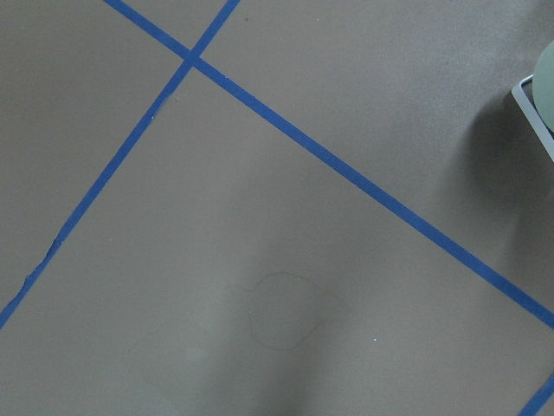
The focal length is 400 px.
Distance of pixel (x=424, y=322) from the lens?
32.3 centimetres
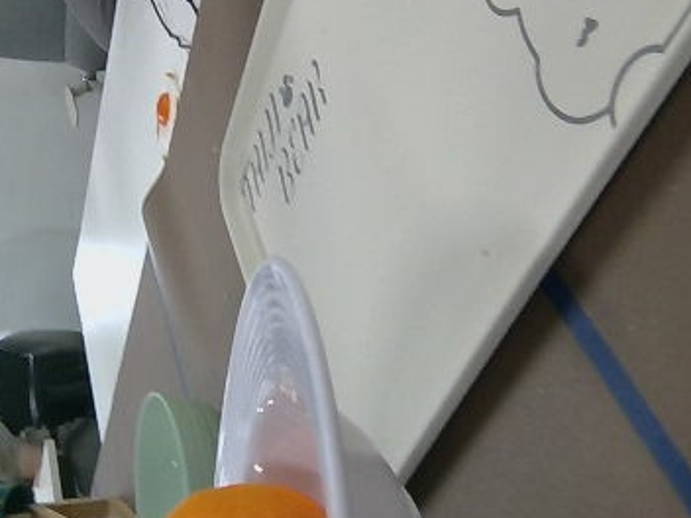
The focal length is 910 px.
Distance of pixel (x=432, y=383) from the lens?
41.7 centimetres
